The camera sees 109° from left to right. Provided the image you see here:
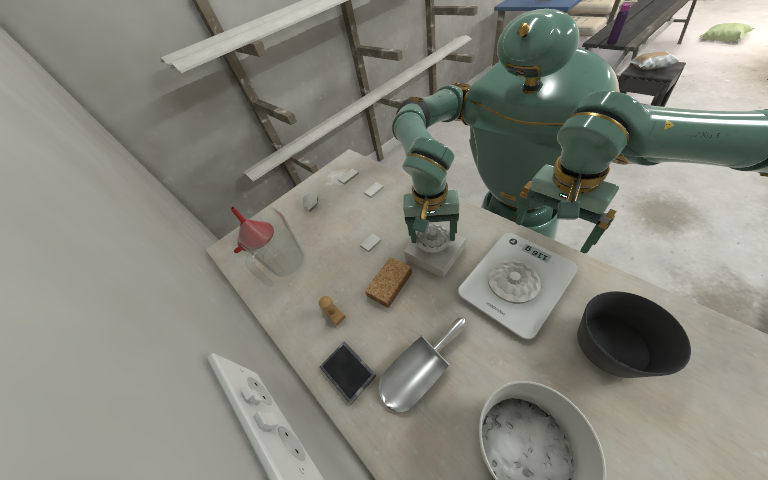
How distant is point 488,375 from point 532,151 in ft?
2.052

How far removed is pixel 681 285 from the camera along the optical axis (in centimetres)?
137.8

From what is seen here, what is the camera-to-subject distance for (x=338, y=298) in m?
0.666

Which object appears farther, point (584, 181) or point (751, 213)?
point (751, 213)

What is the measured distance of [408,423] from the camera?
48.3 cm

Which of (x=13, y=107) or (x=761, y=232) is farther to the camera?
(x=761, y=232)

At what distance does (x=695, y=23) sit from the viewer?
3092 mm

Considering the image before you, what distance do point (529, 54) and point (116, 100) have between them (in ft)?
5.292

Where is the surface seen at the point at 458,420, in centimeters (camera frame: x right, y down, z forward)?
(12.9, 31.2, 47.3)

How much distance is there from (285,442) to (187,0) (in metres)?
1.748

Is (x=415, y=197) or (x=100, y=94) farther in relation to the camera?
(x=100, y=94)

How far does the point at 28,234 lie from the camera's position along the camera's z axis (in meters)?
0.193

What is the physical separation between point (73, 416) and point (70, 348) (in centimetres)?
4.6

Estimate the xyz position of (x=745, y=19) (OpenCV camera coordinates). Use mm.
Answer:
(3894, -2375, 2949)

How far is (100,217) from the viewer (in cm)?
33.4

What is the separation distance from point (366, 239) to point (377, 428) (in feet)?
1.421

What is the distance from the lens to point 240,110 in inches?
61.10

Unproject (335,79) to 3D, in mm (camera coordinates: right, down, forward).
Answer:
(-332, -1098, 1873)

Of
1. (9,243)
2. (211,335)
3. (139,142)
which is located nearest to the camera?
(9,243)

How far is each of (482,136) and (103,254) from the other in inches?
35.96

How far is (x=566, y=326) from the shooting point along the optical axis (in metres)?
0.536

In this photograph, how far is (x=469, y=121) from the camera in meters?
0.890

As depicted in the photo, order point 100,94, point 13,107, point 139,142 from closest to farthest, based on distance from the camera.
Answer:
point 13,107 < point 100,94 < point 139,142
